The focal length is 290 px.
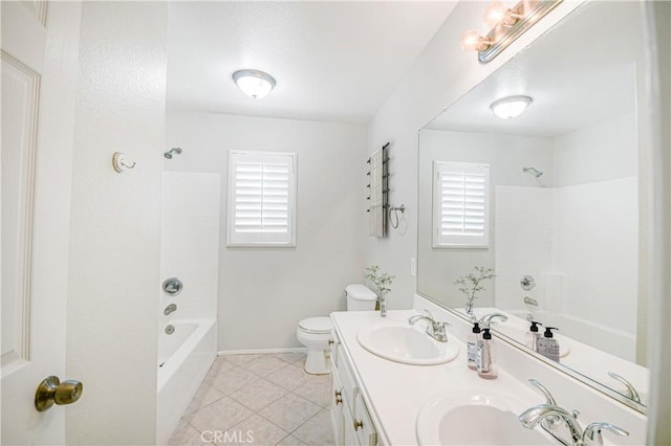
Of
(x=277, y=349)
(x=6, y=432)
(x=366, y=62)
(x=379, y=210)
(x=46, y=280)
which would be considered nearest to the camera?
(x=6, y=432)

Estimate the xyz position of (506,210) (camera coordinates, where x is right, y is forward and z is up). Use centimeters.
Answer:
(72, 120, 5)

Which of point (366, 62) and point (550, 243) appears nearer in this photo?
point (550, 243)

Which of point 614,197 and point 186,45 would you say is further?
point 186,45

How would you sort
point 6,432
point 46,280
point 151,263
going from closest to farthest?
point 6,432 → point 46,280 → point 151,263

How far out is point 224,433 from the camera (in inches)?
72.2

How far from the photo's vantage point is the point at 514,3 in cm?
112

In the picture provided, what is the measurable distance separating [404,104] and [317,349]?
7.19ft

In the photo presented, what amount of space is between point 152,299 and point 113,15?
46.1 inches

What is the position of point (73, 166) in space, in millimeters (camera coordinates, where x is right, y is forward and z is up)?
(-820, 903, 176)

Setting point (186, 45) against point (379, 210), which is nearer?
point (186, 45)

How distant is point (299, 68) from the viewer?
7.00 ft

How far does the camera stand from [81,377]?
0.94 meters

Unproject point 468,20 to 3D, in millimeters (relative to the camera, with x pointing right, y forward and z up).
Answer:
(650, 1413, 995)

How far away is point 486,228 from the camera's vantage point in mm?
1348

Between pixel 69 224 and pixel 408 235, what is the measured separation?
178 centimetres

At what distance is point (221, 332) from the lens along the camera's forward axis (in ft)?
9.65

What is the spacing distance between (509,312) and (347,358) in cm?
70

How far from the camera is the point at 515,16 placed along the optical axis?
108 centimetres

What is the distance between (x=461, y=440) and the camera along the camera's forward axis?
859 mm

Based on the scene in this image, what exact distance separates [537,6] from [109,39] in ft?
5.03

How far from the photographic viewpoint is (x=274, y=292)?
304cm

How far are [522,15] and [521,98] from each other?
294 mm
